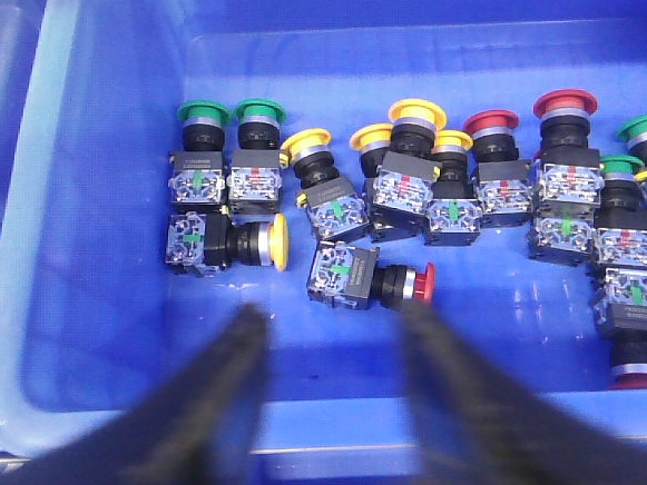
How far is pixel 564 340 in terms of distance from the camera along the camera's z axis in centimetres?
35.0

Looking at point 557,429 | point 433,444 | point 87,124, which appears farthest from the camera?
point 87,124

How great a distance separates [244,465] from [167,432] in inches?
1.47

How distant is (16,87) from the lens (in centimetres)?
27.5

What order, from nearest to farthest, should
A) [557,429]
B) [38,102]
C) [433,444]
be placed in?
[557,429]
[433,444]
[38,102]

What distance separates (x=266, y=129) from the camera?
0.37 metres

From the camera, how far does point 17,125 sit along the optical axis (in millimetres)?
273

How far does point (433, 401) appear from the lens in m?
0.09

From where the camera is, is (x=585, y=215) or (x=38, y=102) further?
(x=585, y=215)

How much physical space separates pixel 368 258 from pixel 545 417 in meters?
0.27

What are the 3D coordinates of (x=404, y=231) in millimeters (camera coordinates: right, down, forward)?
(54, -7, 360)

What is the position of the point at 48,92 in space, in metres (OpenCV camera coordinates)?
(-0.118, -0.064, 0.235)

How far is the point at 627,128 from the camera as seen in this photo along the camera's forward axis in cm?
37.9

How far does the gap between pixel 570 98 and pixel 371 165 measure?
0.440ft

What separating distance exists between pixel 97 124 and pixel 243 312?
7.27 inches

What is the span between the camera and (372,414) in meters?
0.19

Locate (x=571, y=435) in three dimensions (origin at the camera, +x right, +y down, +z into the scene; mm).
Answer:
(31, 24, 70)

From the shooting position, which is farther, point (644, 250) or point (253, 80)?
point (253, 80)

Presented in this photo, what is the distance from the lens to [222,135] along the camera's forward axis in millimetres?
379

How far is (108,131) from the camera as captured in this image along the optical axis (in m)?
0.28

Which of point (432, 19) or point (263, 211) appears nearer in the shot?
point (263, 211)

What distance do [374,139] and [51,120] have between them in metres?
0.21

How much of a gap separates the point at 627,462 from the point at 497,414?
0.02m
